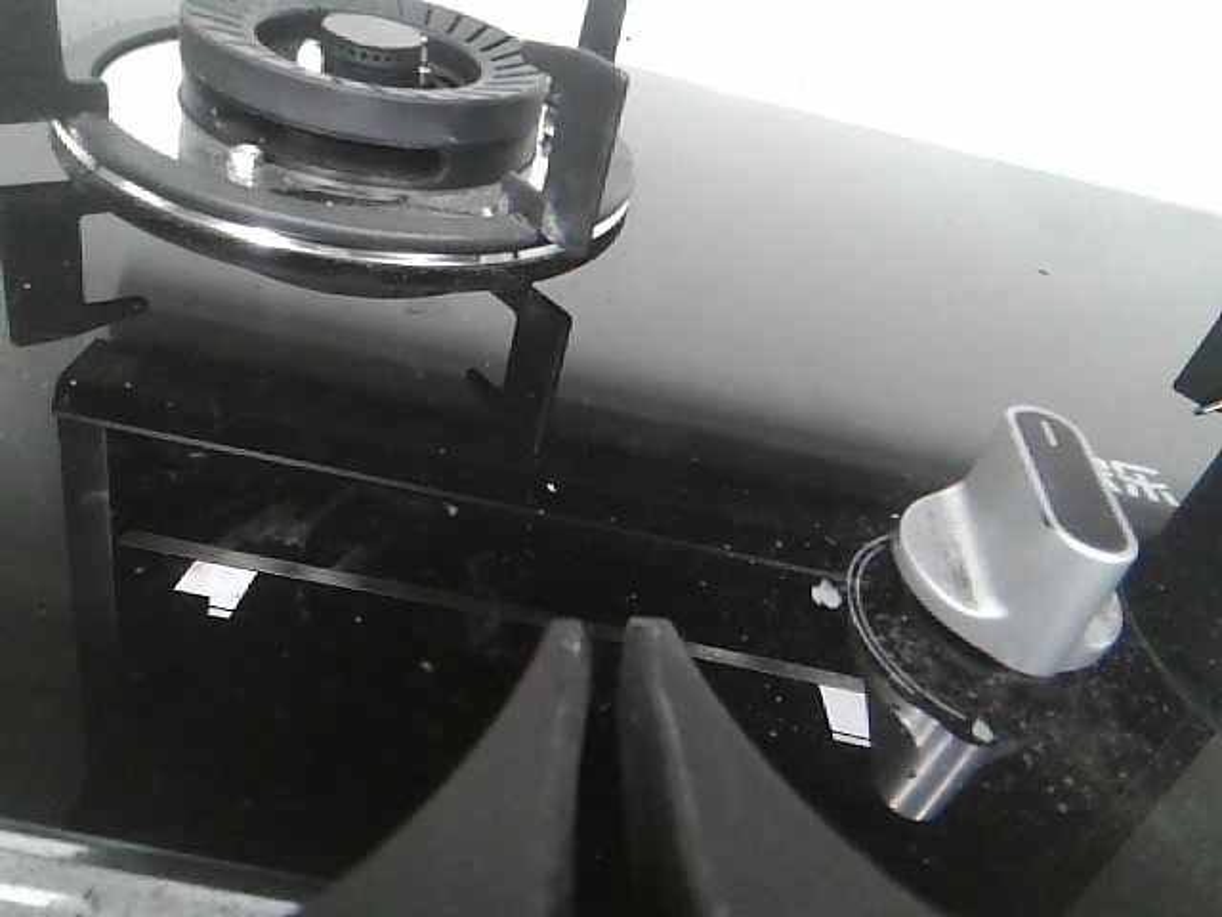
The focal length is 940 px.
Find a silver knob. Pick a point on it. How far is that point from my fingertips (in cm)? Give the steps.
Where the fingertips would meet: pixel (609, 687), depth ≈ 11.6 cm
Silver knob: pixel (1016, 554), depth ≈ 16.8 cm
Ahead = object depth - fingertip depth = 16.8 - 11.6 = 5.2 cm
Right of the fingertips ≈ 7.2 cm
Down from the fingertips ≈ -0.9 cm
Total distance = √(ahead² + right² + down²) = √(5.2² + 7.2² + (-0.9)²) = 8.9 cm
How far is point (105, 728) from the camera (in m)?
0.136
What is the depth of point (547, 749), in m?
0.082
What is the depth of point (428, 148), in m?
0.280
